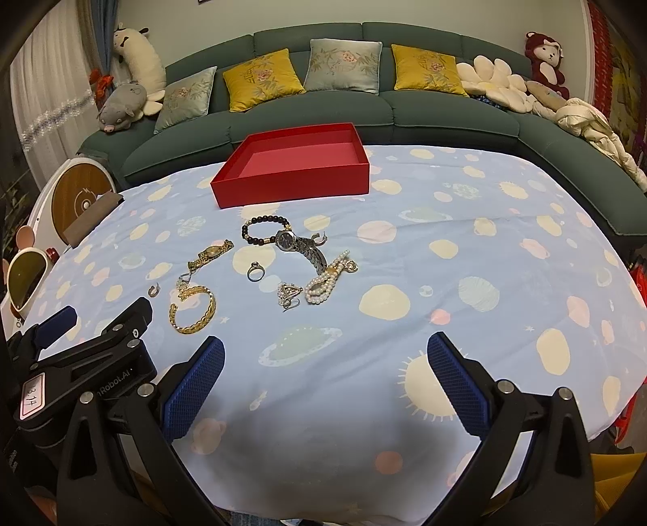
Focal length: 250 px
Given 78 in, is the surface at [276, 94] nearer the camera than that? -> yep
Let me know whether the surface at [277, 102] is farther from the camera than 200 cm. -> nope
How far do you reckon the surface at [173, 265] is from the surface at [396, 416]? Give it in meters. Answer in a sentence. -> Measured in 3D, the distance from the surface at [173, 265] to the surface at [396, 416] is 0.313 m.
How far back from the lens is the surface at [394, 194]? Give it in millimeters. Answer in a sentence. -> The surface at [394, 194] is at a depth of 350 mm.
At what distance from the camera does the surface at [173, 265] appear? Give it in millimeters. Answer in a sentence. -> Along the camera's viewing axis, the surface at [173, 265] is 293 mm out.
